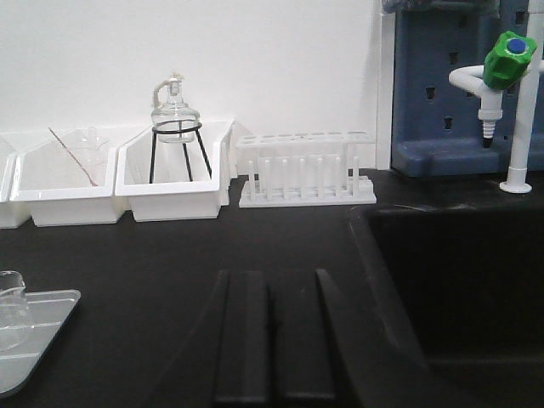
farther from lens, the surface at (69, 305) or the surface at (312, 118): surface at (312, 118)
measured depth of the surface at (100, 393) (centimeters): 34.4
sensor-to-surface at (321, 236) distance (centimeters): 57.5
proximity winner the surface at (403, 88) vs the surface at (244, 245): surface at (244, 245)
the surface at (45, 48) distance from viewpoint (centimeters): 78.1
Distance (the surface at (45, 48), the surface at (69, 305)) (centimeters): 54.4
